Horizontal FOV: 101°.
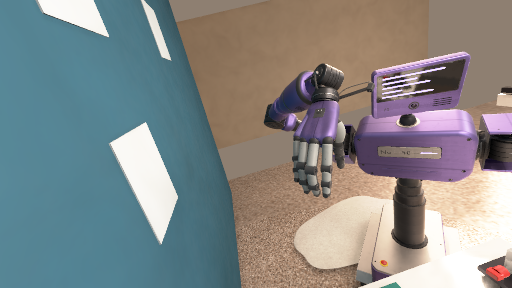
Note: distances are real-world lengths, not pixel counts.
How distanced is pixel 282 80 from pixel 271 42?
0.857 metres

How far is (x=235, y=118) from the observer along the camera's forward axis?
5.046 metres

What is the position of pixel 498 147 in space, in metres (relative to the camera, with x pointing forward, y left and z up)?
(0.911, -1.049, -0.015)

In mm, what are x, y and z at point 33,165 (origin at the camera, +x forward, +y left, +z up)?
(311, 329, -32)

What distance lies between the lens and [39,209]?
0.302 metres

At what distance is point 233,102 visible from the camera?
4.929 meters

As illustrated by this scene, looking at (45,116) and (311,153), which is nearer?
(45,116)

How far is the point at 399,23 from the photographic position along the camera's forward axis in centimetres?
502.0

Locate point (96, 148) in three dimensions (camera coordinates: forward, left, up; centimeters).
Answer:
(45.9, 34.7, -1.0)

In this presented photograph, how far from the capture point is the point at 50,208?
12.52 inches

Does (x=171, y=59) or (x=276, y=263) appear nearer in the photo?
(x=171, y=59)

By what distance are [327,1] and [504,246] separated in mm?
5292

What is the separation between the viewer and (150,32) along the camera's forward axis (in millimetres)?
1178

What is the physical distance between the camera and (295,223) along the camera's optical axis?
222.3 centimetres

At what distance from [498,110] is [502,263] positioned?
447.7cm

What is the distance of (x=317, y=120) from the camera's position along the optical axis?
0.647m

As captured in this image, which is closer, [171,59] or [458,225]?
[171,59]

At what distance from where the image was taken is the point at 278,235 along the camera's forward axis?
212.5 centimetres

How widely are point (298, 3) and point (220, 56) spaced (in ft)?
6.656

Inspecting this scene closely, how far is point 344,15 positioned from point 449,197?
437.6 cm

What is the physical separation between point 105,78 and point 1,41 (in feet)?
0.859

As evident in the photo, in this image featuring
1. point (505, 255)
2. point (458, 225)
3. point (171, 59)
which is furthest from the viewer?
point (458, 225)

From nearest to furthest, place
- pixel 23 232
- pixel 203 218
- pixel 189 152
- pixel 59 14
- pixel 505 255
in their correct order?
pixel 23 232 → pixel 59 14 → pixel 505 255 → pixel 203 218 → pixel 189 152
